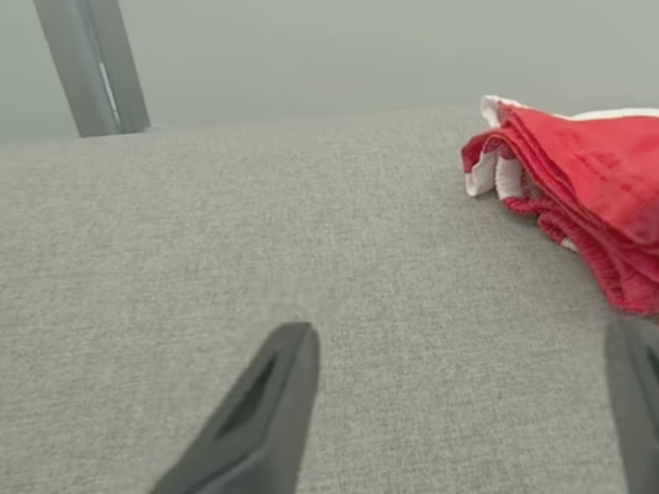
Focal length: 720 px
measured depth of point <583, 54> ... 0.718 m
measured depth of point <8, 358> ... 0.274 m
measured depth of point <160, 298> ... 0.294 m
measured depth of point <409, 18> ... 0.691 m
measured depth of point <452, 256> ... 0.302 m
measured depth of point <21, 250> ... 0.332 m
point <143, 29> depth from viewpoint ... 0.690 m
